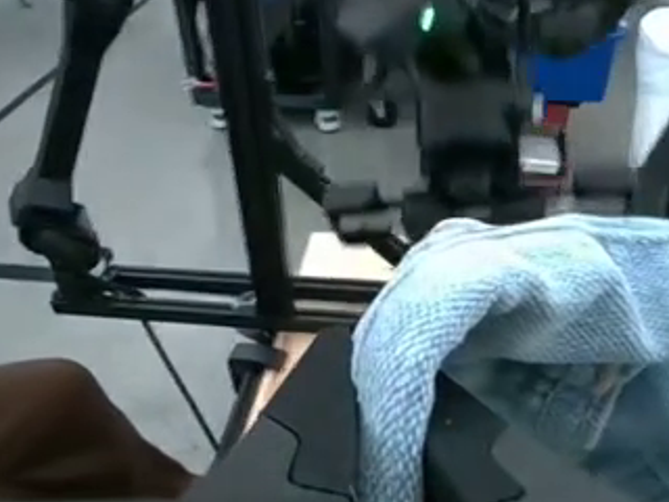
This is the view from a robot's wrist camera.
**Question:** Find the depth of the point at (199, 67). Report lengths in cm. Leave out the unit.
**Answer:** 271.5

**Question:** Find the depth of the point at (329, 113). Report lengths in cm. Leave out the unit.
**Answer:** 271.9

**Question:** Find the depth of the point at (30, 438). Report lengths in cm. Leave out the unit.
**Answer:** 88.3

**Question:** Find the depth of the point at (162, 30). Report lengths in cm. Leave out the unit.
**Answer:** 364.2

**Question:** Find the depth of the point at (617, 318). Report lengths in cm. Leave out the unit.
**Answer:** 10.5

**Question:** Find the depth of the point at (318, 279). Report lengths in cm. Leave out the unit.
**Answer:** 79.5

